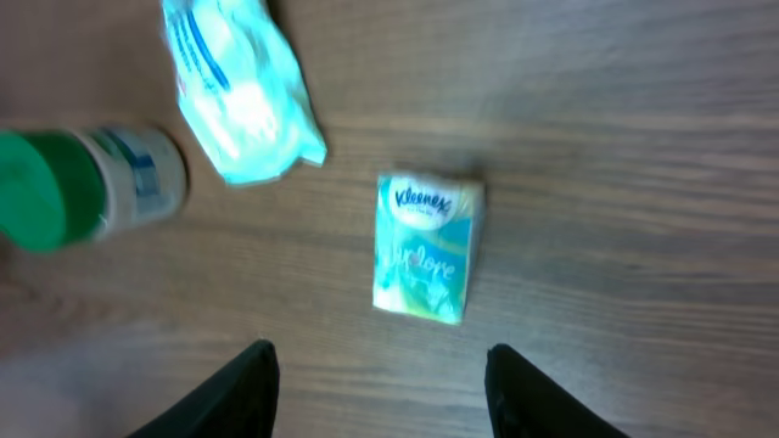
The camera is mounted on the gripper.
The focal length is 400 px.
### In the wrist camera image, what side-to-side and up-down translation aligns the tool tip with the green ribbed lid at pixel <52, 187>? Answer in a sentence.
I'd say 17.1 cm to the left and 0.2 cm up.

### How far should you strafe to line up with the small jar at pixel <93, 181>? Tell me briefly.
Best guess: 15.9 cm to the left.

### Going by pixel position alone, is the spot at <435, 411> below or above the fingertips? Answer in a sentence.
In the photo, the spot at <435, 411> is below the fingertips.

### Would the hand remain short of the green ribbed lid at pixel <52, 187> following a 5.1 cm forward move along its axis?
yes

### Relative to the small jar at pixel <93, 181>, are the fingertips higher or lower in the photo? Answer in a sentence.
In the photo, the fingertips appear lower than the small jar at pixel <93, 181>.

